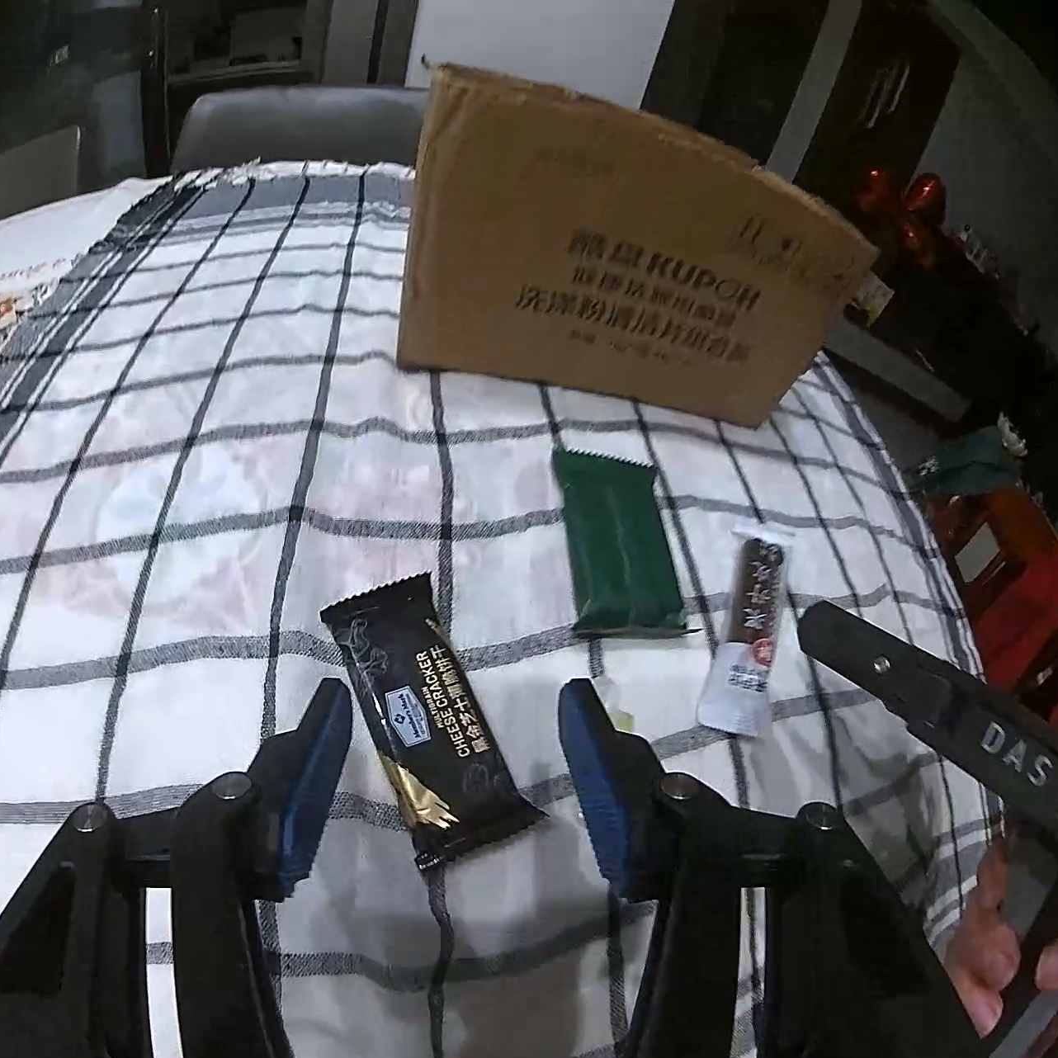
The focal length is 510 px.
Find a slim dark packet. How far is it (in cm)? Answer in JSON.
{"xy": [458, 799], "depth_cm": 14.0}
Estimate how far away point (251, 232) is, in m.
0.332
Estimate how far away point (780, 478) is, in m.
0.261
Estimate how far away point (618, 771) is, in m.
0.084
